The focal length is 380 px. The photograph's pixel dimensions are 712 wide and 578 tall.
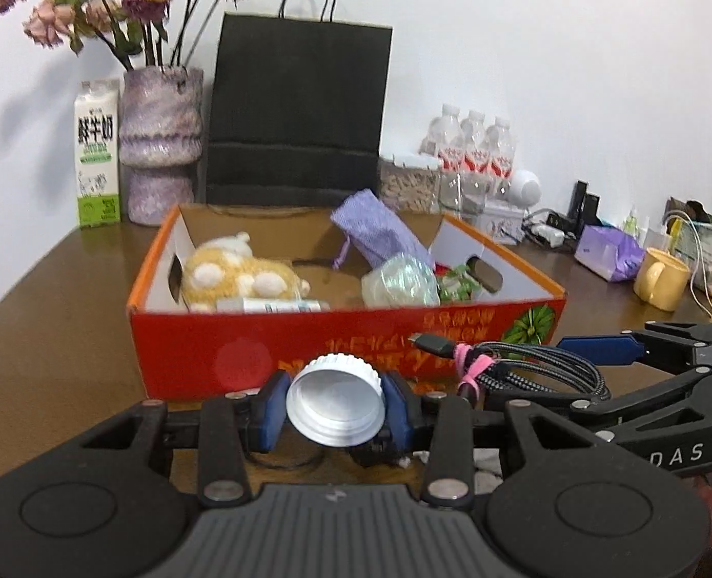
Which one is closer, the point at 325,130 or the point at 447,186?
the point at 325,130

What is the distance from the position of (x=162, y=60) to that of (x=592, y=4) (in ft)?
3.12

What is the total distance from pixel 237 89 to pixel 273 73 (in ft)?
0.19

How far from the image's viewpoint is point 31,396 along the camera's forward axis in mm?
193

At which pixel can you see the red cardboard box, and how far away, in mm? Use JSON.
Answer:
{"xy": [289, 347], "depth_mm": 226}

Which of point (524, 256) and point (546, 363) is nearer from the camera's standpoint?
point (546, 363)

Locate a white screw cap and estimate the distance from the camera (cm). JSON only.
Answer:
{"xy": [336, 406], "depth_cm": 13.4}

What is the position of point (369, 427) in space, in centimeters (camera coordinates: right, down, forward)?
(0.5, 4.9, 13.1)

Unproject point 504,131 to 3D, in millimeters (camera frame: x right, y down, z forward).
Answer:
(298, -312, 679)

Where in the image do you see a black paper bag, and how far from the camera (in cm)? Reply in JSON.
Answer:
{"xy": [297, 111], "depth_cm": 50.9}

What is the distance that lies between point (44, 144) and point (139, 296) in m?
0.59

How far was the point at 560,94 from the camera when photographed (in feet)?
2.29

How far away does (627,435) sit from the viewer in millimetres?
97

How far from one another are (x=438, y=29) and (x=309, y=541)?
767 mm

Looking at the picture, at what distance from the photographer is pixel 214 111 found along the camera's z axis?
475 mm

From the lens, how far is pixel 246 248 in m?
0.37

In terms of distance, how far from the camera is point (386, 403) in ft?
0.41

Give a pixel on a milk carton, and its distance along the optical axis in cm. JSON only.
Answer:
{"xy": [97, 152], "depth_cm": 45.9}

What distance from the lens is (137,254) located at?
428mm

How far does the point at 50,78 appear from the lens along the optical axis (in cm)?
44.3

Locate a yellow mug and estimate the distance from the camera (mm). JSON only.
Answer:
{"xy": [661, 277], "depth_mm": 474}

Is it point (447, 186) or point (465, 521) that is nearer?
point (465, 521)
